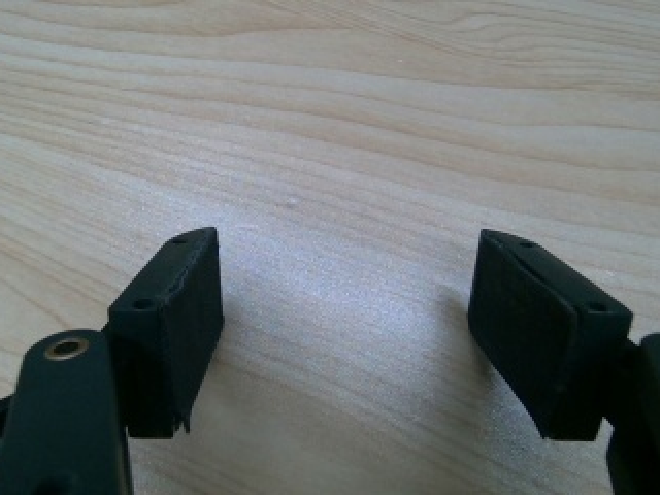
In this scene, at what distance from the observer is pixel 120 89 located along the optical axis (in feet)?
0.46

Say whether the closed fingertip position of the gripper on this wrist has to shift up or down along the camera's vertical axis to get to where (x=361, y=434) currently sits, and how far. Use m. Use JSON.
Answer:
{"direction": "down", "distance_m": 0.033}

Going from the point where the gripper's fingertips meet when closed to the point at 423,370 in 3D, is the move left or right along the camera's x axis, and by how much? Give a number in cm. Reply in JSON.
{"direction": "right", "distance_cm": 1.7}

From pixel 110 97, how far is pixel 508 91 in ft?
0.42

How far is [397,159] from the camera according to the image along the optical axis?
0.13m

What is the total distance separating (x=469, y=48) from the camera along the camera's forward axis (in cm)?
15.7

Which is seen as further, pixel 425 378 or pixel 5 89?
pixel 5 89

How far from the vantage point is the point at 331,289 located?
0.11m

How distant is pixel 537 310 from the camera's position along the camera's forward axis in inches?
2.84

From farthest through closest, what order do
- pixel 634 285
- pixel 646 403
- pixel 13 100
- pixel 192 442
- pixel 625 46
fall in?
pixel 625 46 → pixel 13 100 → pixel 634 285 → pixel 192 442 → pixel 646 403

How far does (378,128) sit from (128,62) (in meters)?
0.09

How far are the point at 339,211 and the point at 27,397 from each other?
3.29 inches

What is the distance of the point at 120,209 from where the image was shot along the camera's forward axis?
11.9cm

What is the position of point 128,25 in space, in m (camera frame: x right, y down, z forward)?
(-0.072, -0.080, 0.157)

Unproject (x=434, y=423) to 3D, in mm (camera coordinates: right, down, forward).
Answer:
(22, 37, 96)

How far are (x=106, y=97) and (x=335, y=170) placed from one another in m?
0.08

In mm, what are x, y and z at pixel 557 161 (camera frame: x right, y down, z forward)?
(66, -25, 133)

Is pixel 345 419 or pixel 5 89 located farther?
pixel 5 89

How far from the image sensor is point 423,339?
0.10m

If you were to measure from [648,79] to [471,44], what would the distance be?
5.9 cm

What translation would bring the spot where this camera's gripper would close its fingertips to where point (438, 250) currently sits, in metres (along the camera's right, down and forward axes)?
(0.024, -0.006, 0.004)

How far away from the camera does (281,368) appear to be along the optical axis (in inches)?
3.94

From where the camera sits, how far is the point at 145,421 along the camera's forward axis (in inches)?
2.66

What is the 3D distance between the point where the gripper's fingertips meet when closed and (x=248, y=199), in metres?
0.03

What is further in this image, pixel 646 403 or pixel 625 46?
pixel 625 46

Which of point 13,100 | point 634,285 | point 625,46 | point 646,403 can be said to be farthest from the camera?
point 625,46

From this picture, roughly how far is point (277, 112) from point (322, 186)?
1.24 inches
